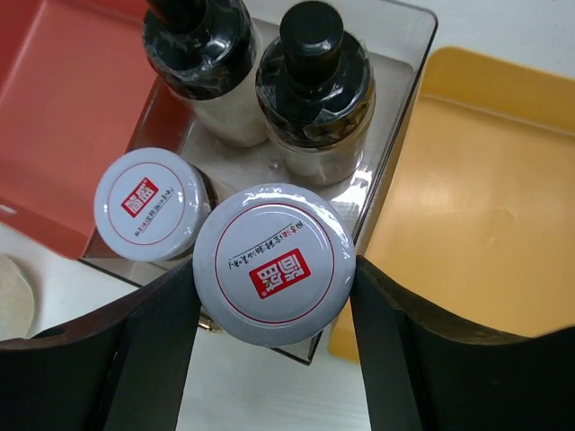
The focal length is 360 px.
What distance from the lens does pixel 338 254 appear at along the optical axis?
0.129 m

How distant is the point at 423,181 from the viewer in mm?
263

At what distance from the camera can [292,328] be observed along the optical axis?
0.130 meters

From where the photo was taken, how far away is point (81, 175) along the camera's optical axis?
0.300 metres

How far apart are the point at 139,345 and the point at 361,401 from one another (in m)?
0.218

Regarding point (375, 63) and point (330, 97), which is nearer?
point (330, 97)

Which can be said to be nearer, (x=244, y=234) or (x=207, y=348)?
(x=244, y=234)

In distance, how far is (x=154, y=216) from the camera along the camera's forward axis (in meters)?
0.187

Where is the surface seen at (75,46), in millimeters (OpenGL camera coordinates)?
(-191, 154, -314)

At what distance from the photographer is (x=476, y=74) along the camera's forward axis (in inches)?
8.97

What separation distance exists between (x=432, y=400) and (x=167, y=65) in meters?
0.180

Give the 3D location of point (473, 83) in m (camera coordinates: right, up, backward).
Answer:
(0.124, 0.091, -0.237)

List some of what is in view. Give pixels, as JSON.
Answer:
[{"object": "clear tray", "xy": [402, 99]}]

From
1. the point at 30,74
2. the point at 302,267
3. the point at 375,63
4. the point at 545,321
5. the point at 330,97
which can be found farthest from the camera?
the point at 30,74

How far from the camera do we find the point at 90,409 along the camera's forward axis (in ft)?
0.218

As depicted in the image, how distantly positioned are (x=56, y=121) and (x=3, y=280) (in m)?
0.145

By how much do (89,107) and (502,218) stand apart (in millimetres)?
346

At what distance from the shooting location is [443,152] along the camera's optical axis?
264 millimetres
